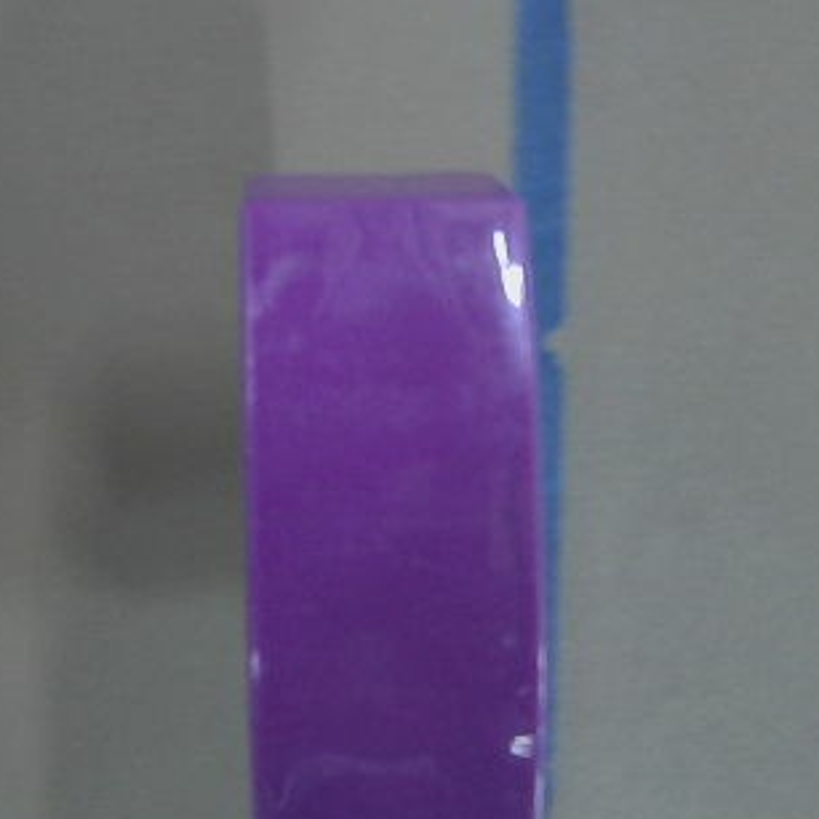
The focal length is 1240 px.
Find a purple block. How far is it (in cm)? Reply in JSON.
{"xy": [388, 302], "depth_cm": 13.6}
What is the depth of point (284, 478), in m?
0.134
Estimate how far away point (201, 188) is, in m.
0.202
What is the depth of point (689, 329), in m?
0.214
